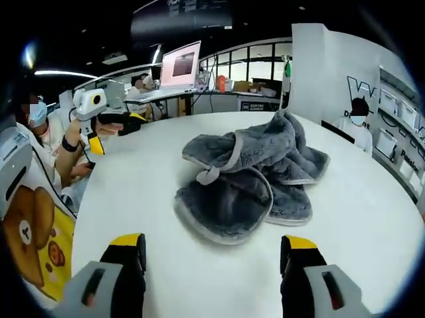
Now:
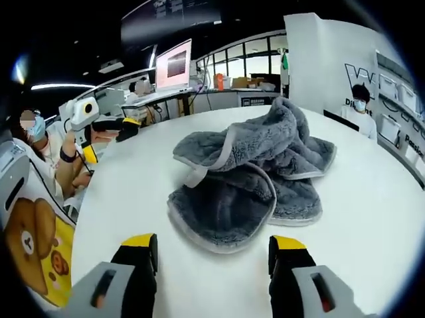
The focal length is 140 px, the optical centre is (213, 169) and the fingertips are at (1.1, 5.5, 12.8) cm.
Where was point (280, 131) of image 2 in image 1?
[281, 141]
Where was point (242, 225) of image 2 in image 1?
[243, 221]
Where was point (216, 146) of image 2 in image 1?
[223, 149]
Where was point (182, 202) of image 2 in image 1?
[189, 198]
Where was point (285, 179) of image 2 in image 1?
[281, 184]
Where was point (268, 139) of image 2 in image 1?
[271, 148]
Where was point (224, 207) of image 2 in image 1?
[227, 204]
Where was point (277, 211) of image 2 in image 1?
[273, 211]
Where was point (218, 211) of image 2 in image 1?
[222, 207]
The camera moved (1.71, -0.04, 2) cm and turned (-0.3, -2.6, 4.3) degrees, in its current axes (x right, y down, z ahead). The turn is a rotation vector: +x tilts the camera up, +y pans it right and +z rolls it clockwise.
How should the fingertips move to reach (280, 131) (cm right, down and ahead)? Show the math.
In image 1: (281, 141)
Lens distortion: too large to triangulate
Estimated depth ≈ 14.1 cm
Right of the camera ≈ 7.5 cm
Down from the camera ≈ -4.3 cm
Offset = (right, down, depth) - fingertips = (7.5, -4.3, 14.1) - (1.1, 5.5, 12.8) = (6.4, -9.8, 1.3) cm
Would closing now pinch that exact spot? no
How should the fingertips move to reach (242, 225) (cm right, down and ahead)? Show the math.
In image 1: (243, 221)
Lens distortion: small
With the camera's turn undone = (243, 221) rotated by (0.3, 2.6, -4.3) degrees = (253, 218)
Parallax in x = 253 - 242 = 11 px
Pixels from centre = 253 - 213 = 40 px
Depth = (focal length * move right - pixels from centre * move ahead) / parallax = (140 * 1.71 - 40 * 2) / 11 = (239.4 - 80) / 11 = 159.4 / 11 = 14.5 cm
Right of the camera ≈ 3.2 cm
Down from the camera ≈ 6.3 cm
Offset = (right, down, depth) - fingertips = (3.2, 6.3, 14.5) - (1.1, 5.5, 12.8) = (2.1, 0.8, 1.7) cm
Would closing now pinch that exact spot? no
